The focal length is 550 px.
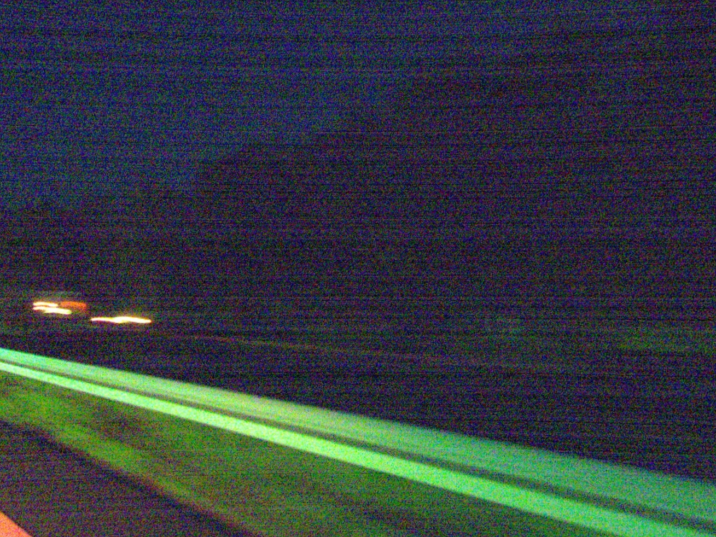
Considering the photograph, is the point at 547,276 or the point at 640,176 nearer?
the point at 640,176

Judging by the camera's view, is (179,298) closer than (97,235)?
Yes

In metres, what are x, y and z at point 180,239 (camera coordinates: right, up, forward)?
(-16.31, 2.58, 50.01)

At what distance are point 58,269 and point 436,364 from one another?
218ft

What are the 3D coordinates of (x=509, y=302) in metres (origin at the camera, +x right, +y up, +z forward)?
(7.44, -1.61, 26.81)

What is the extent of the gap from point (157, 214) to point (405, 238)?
33.0m

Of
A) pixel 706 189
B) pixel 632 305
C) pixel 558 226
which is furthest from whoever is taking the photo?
pixel 558 226

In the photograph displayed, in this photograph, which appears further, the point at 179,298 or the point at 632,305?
the point at 179,298

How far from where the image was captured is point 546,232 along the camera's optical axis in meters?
25.5

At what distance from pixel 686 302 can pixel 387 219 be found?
52.4 ft

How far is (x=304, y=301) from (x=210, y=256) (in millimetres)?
11740

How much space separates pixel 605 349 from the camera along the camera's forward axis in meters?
18.9

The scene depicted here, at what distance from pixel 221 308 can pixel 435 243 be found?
727 inches

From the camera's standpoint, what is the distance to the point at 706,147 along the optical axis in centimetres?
2188

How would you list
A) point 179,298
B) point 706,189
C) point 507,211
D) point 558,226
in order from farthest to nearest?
point 179,298
point 507,211
point 558,226
point 706,189

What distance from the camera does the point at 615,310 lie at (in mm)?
23606

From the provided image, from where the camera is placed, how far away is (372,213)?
33.4m

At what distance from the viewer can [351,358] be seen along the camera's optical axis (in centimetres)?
1397

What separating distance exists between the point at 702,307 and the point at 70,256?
62991 mm

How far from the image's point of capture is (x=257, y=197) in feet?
139

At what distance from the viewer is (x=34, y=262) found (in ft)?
236

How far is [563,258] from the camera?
25728 mm

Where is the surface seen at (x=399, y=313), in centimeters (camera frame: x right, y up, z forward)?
(236, -252, 3146)
